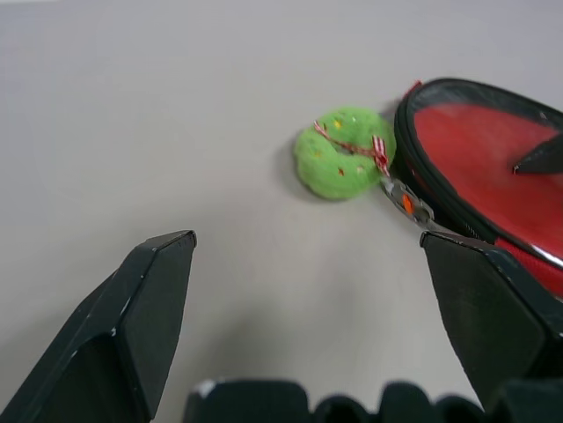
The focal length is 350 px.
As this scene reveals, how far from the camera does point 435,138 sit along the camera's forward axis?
22.2 cm

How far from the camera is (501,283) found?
6.8cm

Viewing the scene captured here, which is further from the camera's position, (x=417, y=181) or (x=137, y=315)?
(x=417, y=181)

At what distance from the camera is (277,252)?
6.63 inches

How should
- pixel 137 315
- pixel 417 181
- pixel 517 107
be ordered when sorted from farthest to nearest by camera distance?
pixel 517 107, pixel 417 181, pixel 137 315

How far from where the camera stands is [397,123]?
8.79 inches

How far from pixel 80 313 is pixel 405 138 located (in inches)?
7.61

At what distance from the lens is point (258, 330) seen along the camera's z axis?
0.128 meters

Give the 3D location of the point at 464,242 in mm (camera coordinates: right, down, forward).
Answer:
(45, 7, 84)

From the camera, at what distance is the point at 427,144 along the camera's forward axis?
215mm

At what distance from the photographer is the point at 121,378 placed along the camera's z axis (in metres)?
0.061

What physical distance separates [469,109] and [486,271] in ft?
0.736

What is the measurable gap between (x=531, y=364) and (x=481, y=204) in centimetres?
14.0

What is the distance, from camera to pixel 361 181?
192 millimetres

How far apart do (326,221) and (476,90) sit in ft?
0.592

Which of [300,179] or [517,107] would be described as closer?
[300,179]

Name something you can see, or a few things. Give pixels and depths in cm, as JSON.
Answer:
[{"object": "small green tag", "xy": [342, 162], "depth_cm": 19.4}]

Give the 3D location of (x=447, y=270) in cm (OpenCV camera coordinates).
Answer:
(4.3, 1.5, 9.1)
